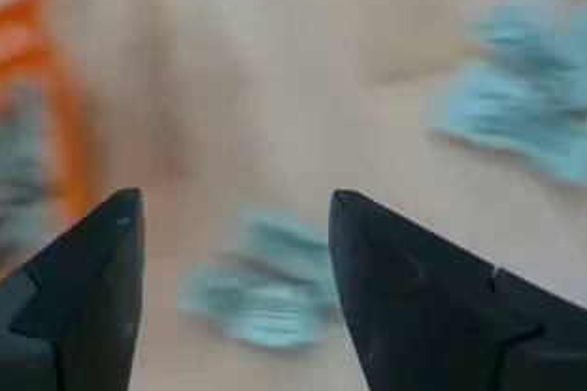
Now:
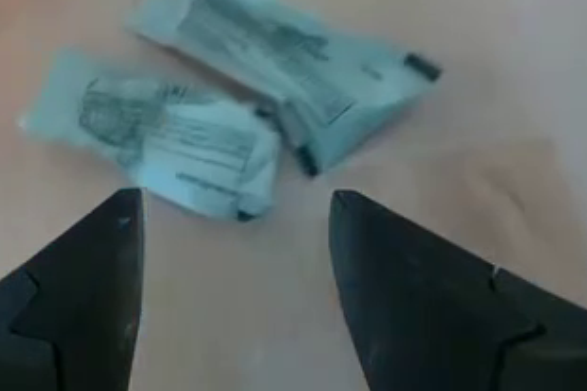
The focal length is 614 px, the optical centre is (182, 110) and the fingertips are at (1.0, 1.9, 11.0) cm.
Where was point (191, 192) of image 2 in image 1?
[263, 335]
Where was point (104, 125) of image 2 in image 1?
[217, 303]
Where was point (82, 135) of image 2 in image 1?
[204, 309]
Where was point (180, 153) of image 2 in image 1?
[257, 315]
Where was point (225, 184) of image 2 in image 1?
[284, 329]
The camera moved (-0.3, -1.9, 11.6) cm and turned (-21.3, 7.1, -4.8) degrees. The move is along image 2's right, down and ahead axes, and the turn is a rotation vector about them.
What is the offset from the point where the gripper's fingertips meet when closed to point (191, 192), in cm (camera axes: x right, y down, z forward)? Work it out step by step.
Match in image 1: (263, 335)
Lens distortion: small
Without the rotation = (263, 335) rotated by (21.3, -7.1, 4.8) degrees = (175, 99)
Parallax in y = 99 - 192 = -93 px
Pixels from centre = 99 - 110 = -11 px
Depth = (focal length * move down - pixels from centre * move ahead) / parallax = (614 * (-1.9) - (-11) * 11.6) / (-93) = (-1166.6 - (-127.6)) / (-93) = -1039 / (-93) = 11.2 cm
Right of the camera = (x - centre x) * depth / focal length = (191 - 182) * 11.2 / 614 = 0.2 cm
Down from the camera = (y - centre y) * depth / focal length = (192 - 110) * 11.2 / 614 = 1.5 cm
From the fingertips = (right, down, depth) - fingertips = (0.2, 1.5, 11.2) - (1.0, 1.9, 11.0) = (-0.8, -0.4, 0.2) cm
Between the fingers? yes
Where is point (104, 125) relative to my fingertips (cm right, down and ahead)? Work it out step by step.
Match in image 1: (217, 303)
Lens distortion: small
Without the rotation = (217, 303) rotated by (21.3, -7.1, 4.8) degrees = (134, 68)
Parallax in y = 68 - 125 = -57 px
Pixels from centre = 68 - 110 = -42 px
Depth = (focal length * move down - pixels from centre * move ahead) / parallax = (614 * (-1.9) - (-42) * 11.6) / (-57) = (-1166.6 - (-487.2)) / (-57) = -679.4 / (-57) = 11.9 cm
Right of the camera = (x - centre x) * depth / focal length = (104 - 182) * 11.9 / 614 = -1.5 cm
Down from the camera = (y - centre y) * depth / focal length = (125 - 110) * 11.9 / 614 = 0.3 cm
From the fingertips = (right, down, depth) - fingertips = (-1.5, 0.3, 11.9) - (1.0, 1.9, 11.0) = (-2.5, -1.6, 0.9) cm
Between the fingers? no
